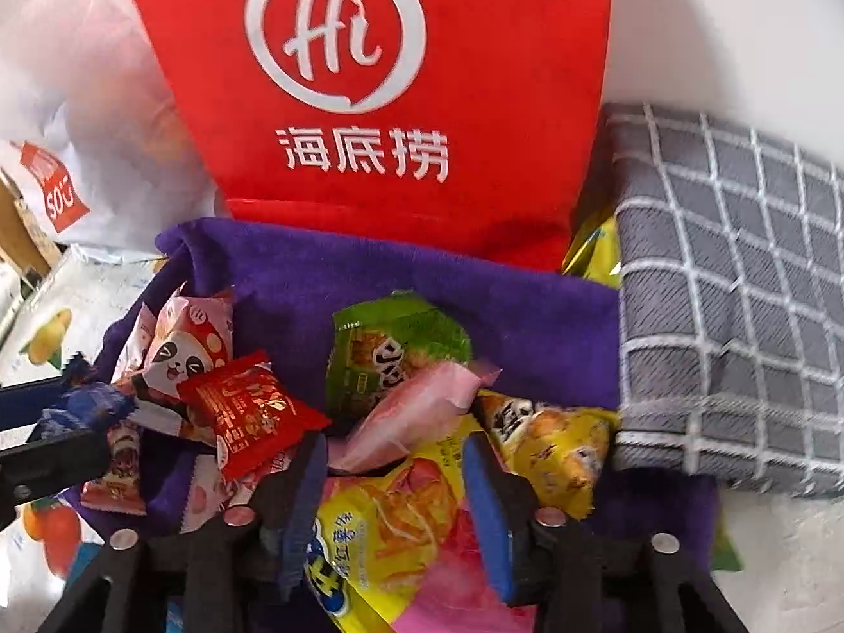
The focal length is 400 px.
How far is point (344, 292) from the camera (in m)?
0.234
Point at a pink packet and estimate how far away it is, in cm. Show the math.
Position in the image: (424, 408)
Edges: (394, 387), (429, 441)
Size in pixels = √((429 - 394)² + (441 - 387)²) = 64 px
True size ≈ 2.7 cm
Distance from the camera = focal length × true size / size in pixels = 400 × 2.7 / 64 = 16.9 cm
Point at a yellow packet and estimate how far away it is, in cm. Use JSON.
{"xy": [552, 446], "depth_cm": 12.8}
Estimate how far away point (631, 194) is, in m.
0.175
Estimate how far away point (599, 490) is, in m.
0.157
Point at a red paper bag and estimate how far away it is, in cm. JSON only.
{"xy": [388, 73], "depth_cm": 13.9}
